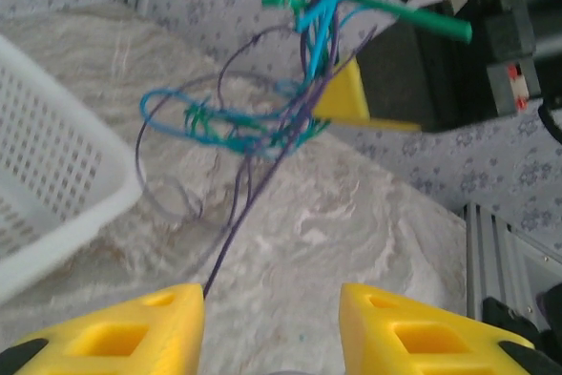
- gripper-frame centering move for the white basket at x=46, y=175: Left: 0.182 m, then down: 0.067 m.
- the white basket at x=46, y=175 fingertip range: 0.277 m.
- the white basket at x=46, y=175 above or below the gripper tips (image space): Above.
